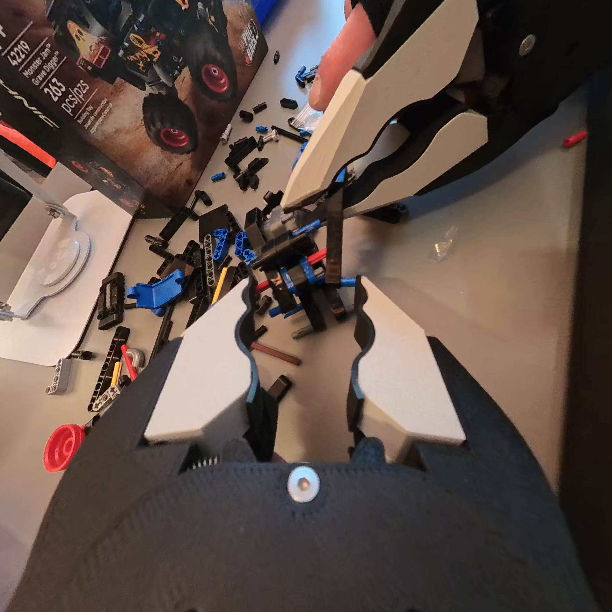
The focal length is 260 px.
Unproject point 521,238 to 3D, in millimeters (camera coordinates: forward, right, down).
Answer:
(150, 126, -40)

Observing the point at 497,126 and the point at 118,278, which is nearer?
the point at 497,126

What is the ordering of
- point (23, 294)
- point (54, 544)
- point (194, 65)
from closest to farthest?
point (54, 544) < point (194, 65) < point (23, 294)

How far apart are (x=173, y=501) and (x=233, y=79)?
0.38 m

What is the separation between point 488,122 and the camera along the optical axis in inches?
4.85

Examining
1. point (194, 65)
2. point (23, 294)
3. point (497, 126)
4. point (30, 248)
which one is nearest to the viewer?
point (497, 126)

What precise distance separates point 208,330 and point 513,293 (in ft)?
0.52

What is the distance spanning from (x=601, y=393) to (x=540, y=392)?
20 millimetres

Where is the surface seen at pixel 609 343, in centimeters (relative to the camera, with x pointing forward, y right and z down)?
(11.0, 13.1, 1.6)

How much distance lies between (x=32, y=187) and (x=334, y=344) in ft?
1.25

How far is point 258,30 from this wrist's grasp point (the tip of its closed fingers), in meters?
0.36

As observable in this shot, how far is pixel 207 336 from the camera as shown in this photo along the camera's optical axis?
9.1cm

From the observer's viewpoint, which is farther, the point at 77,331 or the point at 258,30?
the point at 258,30

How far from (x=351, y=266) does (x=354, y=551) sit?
0.519 ft

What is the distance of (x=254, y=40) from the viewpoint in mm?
306

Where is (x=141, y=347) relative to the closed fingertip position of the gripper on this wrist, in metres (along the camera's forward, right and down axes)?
(0.070, -0.143, 0.051)

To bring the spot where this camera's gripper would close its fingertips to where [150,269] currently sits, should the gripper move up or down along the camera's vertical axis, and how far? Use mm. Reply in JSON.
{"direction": "up", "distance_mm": 21}

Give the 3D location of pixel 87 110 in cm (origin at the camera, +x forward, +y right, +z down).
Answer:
(18.8, -16.0, -14.3)

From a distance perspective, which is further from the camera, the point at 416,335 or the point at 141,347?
the point at 141,347

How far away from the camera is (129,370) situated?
0.687 ft

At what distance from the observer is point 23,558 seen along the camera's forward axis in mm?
186

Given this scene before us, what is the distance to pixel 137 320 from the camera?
23.5 cm

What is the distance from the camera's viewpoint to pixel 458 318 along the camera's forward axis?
0.15 metres

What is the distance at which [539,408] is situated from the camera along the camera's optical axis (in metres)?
0.12

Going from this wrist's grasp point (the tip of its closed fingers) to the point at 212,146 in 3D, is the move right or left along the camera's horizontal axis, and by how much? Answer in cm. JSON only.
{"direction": "left", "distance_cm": 10.4}

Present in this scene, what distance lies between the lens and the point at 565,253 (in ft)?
0.46

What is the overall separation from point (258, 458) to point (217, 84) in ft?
1.16
